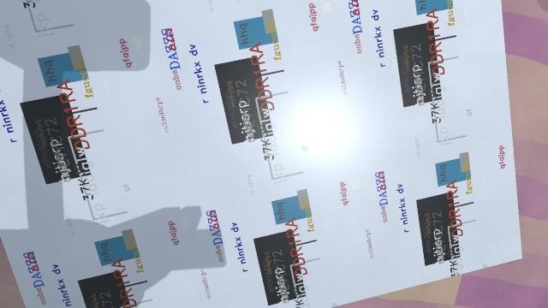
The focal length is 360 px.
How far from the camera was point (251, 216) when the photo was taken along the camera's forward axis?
0.687 feet

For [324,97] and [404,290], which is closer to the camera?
[324,97]

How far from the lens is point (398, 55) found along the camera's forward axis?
204mm

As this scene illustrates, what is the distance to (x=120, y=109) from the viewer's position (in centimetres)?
19.2

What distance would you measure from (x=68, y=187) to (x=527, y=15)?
0.902 feet

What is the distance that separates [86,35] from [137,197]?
0.09m

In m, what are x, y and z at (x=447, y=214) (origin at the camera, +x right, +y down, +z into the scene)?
(0.107, 0.037, 0.224)

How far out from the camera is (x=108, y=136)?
7.61 inches

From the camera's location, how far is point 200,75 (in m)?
0.19

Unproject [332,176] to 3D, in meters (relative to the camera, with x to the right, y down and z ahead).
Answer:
(0.034, 0.013, 0.211)

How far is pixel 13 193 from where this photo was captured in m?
0.19

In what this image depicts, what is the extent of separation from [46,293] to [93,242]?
1.54 inches

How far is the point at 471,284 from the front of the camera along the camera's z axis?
23.4cm

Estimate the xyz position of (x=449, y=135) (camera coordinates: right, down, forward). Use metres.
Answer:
(0.104, -0.011, 0.216)

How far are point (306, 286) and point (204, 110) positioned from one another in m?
0.12

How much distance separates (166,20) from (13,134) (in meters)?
0.10

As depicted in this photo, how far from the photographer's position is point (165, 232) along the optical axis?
0.673 feet

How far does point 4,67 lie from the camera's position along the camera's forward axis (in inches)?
7.17

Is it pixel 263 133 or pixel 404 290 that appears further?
pixel 404 290

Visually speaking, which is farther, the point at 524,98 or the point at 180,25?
the point at 524,98

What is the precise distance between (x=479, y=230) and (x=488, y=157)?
0.05 metres
